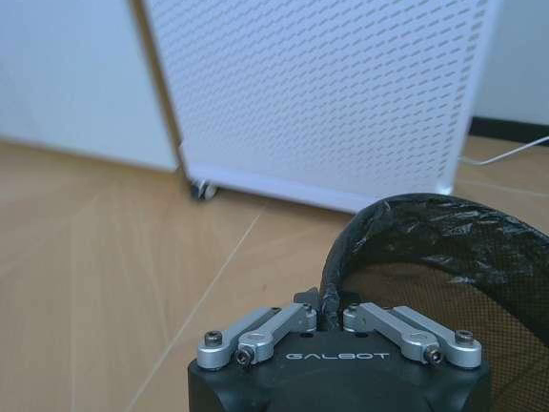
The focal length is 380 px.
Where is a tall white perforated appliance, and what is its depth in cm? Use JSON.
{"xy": [322, 92], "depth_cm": 60.3}
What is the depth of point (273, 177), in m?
0.756
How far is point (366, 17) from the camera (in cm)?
51.1
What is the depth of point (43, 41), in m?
0.718
